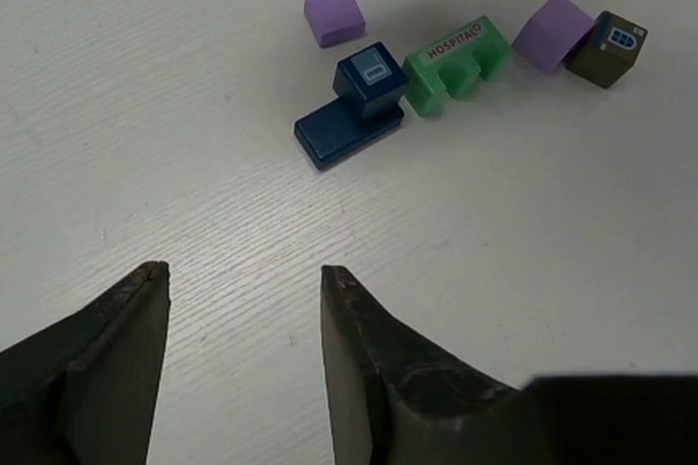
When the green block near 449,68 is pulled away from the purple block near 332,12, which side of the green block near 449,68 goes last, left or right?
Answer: Left
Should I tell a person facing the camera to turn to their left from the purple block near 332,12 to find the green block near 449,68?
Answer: Yes
